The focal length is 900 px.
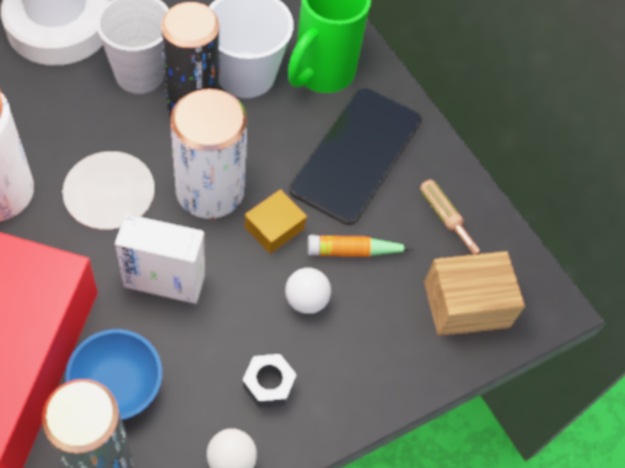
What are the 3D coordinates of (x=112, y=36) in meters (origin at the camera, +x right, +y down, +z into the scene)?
(-0.204, -0.202, 0.899)

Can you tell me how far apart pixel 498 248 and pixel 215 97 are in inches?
12.04

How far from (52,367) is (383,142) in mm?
394

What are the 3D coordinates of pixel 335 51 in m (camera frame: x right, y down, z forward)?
(0.023, -0.180, 0.887)

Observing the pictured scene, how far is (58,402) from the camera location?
2.028ft

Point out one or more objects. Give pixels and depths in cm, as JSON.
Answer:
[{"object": "cup", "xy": [134, 31], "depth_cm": 91.5}, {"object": "ball", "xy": [231, 454], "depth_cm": 70.8}]

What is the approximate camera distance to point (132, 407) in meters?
0.747

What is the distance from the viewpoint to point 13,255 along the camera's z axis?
0.742 m

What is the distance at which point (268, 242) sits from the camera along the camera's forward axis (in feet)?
2.716

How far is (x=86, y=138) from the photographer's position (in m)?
0.889

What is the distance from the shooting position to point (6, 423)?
26.44 inches

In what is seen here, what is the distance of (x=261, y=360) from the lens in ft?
2.524

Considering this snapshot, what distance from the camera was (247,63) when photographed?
0.866 metres
